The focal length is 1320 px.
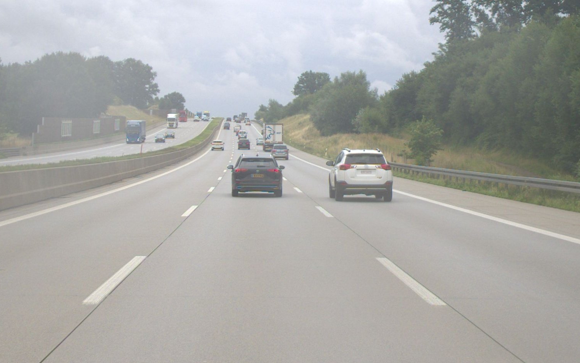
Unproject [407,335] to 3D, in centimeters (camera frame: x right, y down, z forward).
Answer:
(99, 130, 1119)

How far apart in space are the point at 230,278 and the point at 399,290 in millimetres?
2290

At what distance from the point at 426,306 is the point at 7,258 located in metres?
7.23

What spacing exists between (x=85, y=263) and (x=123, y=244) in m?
3.69

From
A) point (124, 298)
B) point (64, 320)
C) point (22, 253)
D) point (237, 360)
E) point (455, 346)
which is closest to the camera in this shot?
point (237, 360)

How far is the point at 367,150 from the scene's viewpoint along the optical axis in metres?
40.1

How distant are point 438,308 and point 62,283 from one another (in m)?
4.61

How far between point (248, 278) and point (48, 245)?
20.7ft

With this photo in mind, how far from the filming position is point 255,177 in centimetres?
4255

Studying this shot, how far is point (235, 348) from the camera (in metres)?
10.4

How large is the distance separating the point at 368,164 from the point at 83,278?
80.3 ft

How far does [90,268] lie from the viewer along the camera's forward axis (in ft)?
56.8

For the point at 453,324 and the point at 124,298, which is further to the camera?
the point at 124,298

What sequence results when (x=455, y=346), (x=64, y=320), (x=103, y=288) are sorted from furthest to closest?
(x=103, y=288) → (x=64, y=320) → (x=455, y=346)

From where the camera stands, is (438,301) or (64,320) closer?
(64,320)

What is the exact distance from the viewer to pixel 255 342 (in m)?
10.7

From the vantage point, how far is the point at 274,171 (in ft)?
139

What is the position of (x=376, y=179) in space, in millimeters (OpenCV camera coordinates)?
(2620, -47, 39845)

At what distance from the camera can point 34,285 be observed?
1501 centimetres

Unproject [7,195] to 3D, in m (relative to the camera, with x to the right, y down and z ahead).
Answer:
(-7.25, 0.36, 33.73)

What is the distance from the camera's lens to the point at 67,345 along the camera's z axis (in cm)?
1043

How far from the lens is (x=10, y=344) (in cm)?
1043

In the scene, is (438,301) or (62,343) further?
(438,301)
